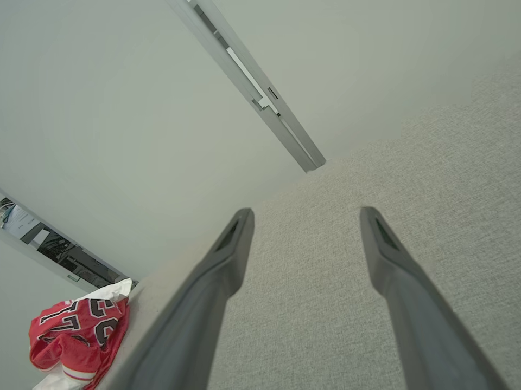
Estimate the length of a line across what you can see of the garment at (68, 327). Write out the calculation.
True size ≈ 13.4 cm
Edges: (39, 315), (117, 348)
Apparent size = √((117 - 39)² + (348 - 315)²) = 85 px
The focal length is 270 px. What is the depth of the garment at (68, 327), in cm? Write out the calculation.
Depth = focal length × true size / apparent size = 270 × 13.4 / 85 = 42.6 cm
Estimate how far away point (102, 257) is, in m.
1.118
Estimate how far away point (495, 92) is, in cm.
32.8
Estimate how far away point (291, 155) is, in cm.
80.1
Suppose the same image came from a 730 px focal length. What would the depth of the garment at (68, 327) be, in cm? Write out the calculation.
Depth = focal length × true size / apparent size = 730 × 13.4 / 85 = 115.1 cm
